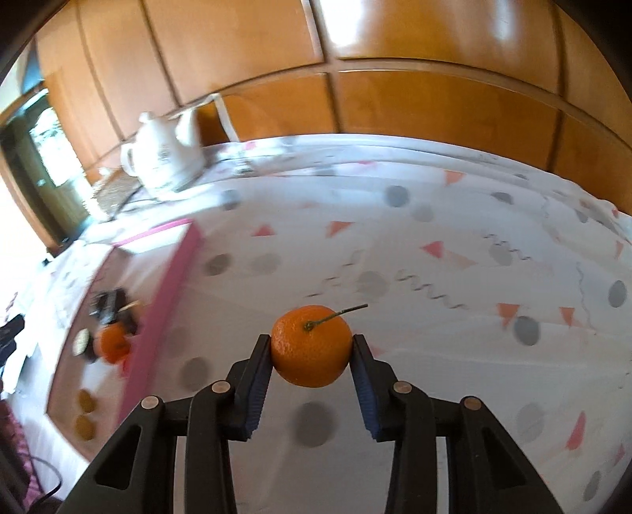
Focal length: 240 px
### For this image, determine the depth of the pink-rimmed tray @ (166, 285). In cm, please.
21.0 cm

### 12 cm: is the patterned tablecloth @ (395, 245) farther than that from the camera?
Yes

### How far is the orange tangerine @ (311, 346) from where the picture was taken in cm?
9.9 cm

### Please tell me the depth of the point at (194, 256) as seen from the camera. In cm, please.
26.2 cm

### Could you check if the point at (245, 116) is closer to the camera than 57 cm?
Yes

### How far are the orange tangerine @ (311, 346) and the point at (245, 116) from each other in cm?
47.2 cm

